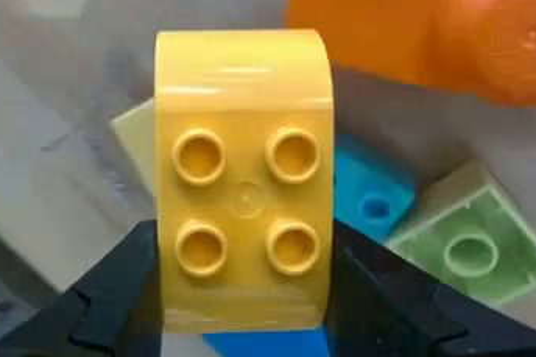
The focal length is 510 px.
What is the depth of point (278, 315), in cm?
9.7
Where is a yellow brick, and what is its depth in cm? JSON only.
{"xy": [242, 80], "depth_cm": 9.2}
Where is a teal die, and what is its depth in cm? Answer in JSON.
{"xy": [374, 186], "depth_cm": 14.0}
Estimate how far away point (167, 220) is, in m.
0.092
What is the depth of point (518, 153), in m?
0.149
